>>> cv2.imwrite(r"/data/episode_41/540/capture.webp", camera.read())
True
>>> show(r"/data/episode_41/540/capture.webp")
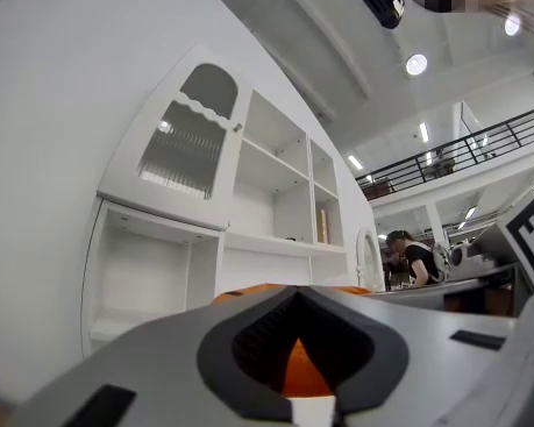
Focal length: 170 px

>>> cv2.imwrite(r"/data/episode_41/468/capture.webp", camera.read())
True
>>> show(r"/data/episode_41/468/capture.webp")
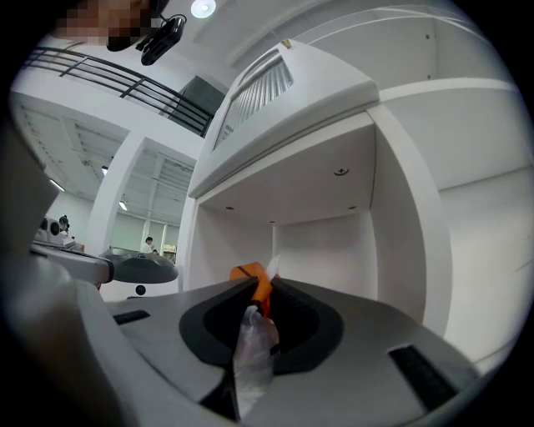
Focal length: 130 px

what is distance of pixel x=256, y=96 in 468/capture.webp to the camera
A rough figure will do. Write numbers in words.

sixteen centimetres

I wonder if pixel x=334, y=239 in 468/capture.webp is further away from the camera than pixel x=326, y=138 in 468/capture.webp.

yes

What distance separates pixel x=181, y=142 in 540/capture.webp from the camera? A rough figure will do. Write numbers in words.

forty centimetres

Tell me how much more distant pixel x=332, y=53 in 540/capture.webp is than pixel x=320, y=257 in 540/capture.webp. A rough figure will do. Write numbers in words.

one hundred forty-nine centimetres

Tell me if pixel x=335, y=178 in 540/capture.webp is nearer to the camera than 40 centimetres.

no

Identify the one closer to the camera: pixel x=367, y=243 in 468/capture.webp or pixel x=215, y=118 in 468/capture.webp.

pixel x=367, y=243 in 468/capture.webp

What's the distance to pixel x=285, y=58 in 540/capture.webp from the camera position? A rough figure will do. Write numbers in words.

two hundred sixty-seven centimetres

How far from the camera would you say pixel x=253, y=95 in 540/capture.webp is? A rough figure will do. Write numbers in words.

sixty-eight centimetres

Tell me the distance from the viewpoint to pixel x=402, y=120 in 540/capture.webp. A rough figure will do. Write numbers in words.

three hundred eighteen centimetres

